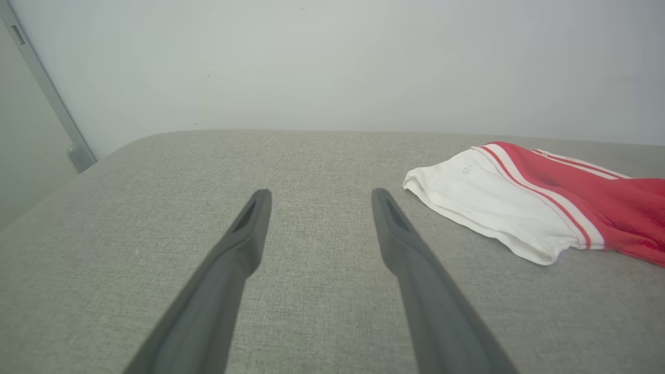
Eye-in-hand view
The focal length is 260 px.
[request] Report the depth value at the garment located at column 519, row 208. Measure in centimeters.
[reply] 22.1 centimeters.
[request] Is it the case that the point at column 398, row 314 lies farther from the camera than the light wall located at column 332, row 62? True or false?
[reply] False.
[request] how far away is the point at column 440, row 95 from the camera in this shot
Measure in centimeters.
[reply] 51.1 centimeters.
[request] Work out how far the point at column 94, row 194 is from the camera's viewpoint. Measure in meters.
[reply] 0.279 meters.
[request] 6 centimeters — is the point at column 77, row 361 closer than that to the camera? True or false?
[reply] False.
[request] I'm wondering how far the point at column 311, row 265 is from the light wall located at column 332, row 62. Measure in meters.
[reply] 0.419 meters.
